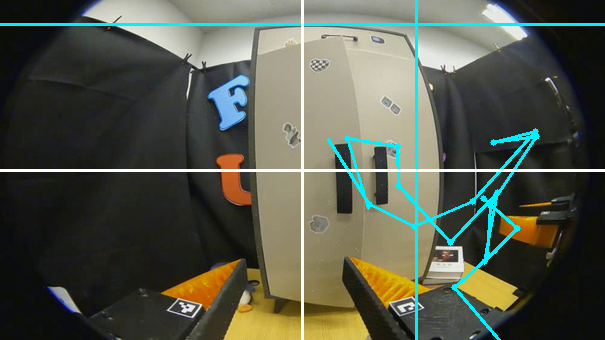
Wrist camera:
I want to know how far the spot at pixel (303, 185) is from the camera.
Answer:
15.9 inches.
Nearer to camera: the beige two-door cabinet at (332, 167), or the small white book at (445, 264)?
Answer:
The beige two-door cabinet.
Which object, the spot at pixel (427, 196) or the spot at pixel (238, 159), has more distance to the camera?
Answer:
The spot at pixel (238, 159).
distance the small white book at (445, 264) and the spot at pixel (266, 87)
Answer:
34.8 inches.
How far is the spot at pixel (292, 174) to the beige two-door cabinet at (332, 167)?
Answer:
3.5 inches.
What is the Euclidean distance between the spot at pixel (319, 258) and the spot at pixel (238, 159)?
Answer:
31.8 inches.
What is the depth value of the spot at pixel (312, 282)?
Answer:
15.7 inches.
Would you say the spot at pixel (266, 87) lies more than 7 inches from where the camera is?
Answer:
Yep.
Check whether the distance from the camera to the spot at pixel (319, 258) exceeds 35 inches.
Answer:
Nope.
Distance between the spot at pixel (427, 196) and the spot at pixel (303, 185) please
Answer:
12.6 inches.
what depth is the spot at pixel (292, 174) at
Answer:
16.2 inches.
